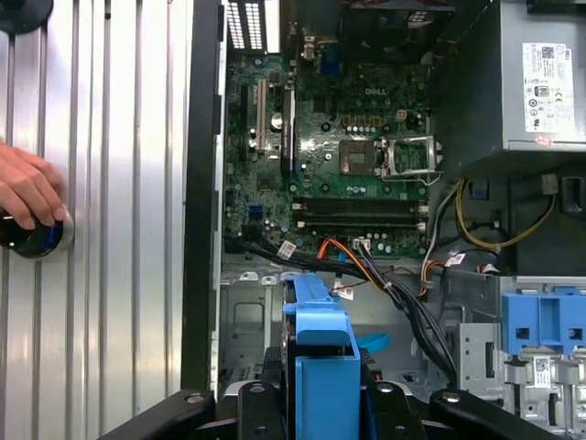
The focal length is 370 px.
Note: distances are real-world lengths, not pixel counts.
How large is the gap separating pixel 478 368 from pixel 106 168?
455mm

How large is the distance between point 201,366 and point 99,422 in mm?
270

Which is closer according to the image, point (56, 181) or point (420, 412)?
point (420, 412)

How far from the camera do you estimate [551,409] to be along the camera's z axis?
0.952ft

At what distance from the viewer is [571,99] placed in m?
0.304

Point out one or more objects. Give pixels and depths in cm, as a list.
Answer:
- round knob (32, 236): 39.7 cm

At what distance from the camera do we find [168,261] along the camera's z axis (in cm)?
44.9

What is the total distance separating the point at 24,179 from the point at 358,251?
37.2cm

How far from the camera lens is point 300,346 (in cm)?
12.2

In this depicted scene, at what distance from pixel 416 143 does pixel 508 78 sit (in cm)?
14.4

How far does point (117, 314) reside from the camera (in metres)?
0.443

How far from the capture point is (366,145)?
0.440m

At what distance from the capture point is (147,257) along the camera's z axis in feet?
1.469

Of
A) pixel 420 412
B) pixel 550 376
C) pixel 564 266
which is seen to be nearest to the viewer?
pixel 420 412

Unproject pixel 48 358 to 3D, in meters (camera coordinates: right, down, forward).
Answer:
(-0.295, 0.164, 0.437)

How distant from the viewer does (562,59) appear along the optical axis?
307 mm

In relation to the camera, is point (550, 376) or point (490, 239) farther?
point (490, 239)

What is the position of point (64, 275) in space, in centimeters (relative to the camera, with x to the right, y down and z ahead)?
(-27.9, 6.3, 44.3)
